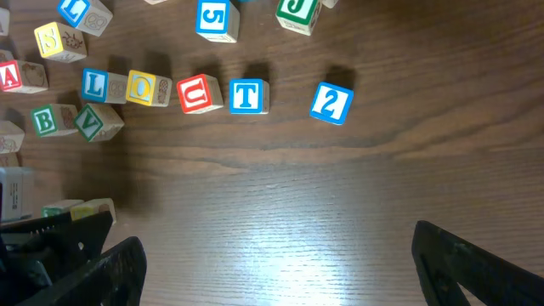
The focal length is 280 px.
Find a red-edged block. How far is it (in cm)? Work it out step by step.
Position in the image: (199, 90)
Edge pixels: (180, 99), (220, 89)
Apparent size = √((220 − 180)² + (99 − 89)²) = 41 px
Physical size ≈ 3.9 cm
Distance from the camera = focal length × physical size / apparent size = 280 × 3.9 / 41 = 26.6 cm
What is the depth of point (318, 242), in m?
0.278
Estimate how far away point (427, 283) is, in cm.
8.8
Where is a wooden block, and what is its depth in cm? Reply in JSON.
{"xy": [61, 42], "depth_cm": 27.9}
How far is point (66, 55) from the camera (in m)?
0.292
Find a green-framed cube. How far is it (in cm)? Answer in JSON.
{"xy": [291, 17], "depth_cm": 22.9}
